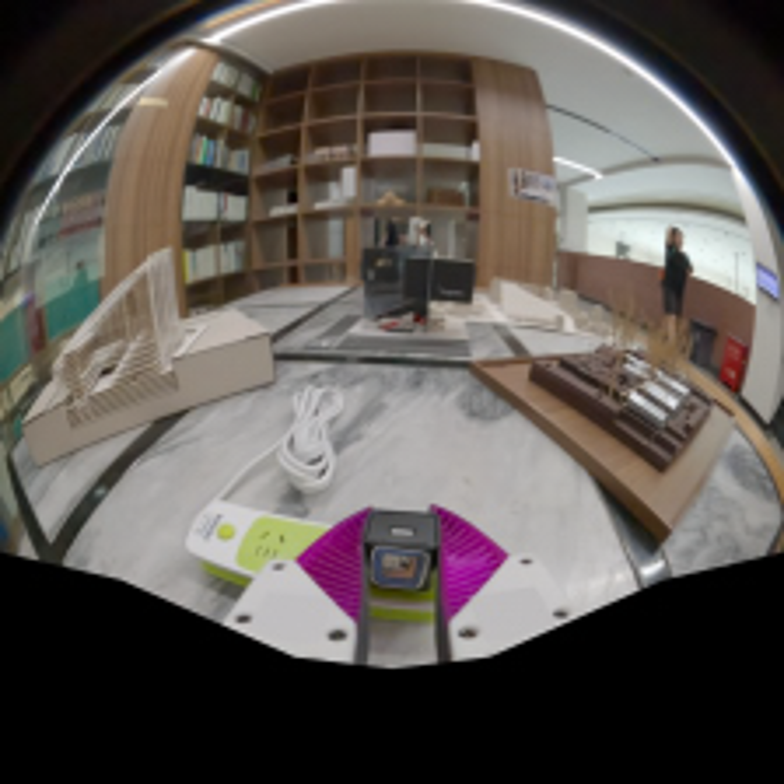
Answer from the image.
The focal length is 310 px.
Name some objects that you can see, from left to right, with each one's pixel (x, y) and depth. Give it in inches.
1. green white power strip: [232, 544]; 7.0 in
2. white architectural model: [512, 299]; 40.9 in

